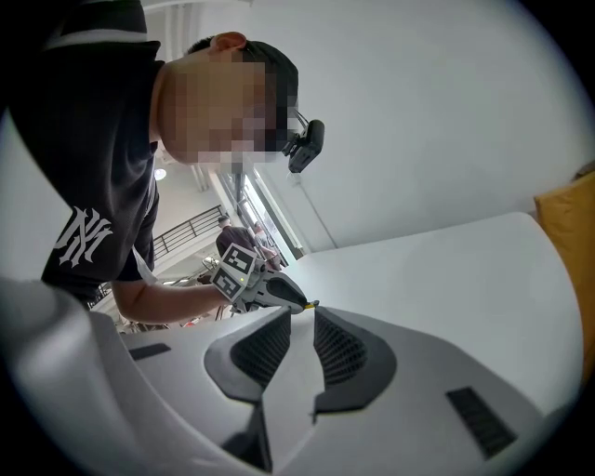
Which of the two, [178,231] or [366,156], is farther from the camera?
[178,231]

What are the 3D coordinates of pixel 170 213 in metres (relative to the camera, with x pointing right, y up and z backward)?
(-4.551, 0.813, -3.906)

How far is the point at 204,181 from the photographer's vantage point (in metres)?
4.40

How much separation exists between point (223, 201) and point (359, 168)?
4.42 meters

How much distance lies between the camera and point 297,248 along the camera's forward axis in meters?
2.05

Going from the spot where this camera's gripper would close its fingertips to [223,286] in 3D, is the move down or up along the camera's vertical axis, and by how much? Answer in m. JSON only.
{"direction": "down", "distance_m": 0.042}

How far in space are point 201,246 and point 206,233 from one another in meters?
0.49

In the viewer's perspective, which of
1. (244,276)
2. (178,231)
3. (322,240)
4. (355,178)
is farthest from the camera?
(178,231)

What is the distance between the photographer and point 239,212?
157.29 inches

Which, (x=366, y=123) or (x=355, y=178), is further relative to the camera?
(x=355, y=178)

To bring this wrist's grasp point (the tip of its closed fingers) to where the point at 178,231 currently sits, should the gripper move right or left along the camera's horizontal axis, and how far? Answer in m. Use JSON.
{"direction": "left", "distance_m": 4.136}

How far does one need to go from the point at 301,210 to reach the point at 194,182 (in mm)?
5634

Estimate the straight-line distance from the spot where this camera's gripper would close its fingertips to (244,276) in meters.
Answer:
0.17

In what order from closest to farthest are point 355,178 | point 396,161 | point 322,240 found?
1. point 396,161
2. point 355,178
3. point 322,240

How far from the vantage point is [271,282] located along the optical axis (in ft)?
0.98

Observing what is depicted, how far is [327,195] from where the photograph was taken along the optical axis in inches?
27.39

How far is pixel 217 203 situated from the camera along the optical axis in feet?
15.81

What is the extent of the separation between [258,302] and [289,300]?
66 millimetres

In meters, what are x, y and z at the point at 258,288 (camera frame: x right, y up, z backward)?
(-0.082, -0.107, -0.270)

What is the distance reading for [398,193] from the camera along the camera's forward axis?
407 mm

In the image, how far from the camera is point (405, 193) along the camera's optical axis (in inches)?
15.19

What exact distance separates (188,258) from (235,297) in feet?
17.57

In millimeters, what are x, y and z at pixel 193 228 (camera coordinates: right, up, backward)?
(-3721, 285, -4274)

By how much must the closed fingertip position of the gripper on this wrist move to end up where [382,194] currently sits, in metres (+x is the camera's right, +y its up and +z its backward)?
(0.312, 0.205, -0.353)

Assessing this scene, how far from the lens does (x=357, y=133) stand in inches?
16.17

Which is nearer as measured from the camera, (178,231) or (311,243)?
(311,243)

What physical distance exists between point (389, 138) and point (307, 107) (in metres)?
0.39
